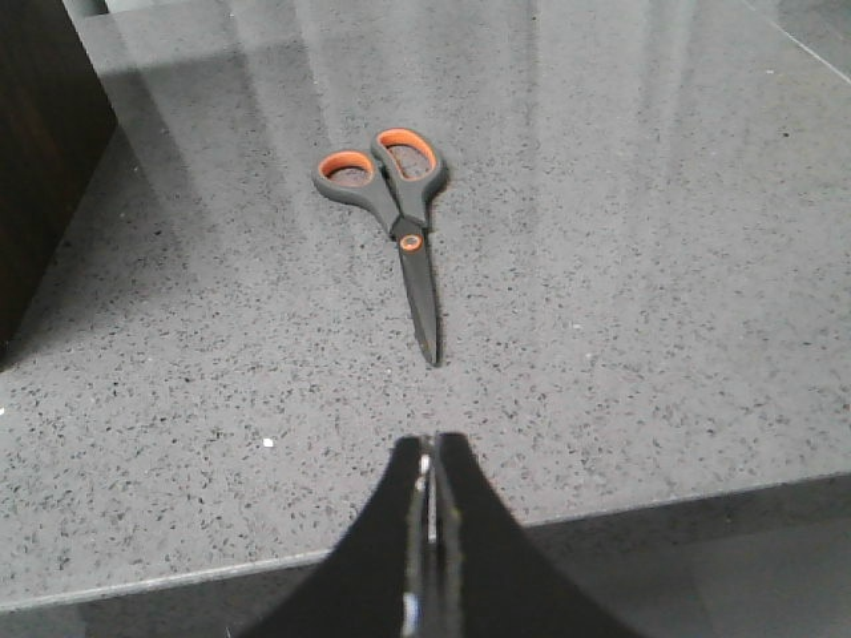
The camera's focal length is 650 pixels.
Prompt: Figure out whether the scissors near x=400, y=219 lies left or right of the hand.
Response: left

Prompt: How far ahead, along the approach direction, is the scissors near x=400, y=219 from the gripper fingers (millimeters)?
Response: about 256 mm

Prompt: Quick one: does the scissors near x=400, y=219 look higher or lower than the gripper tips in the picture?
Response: higher

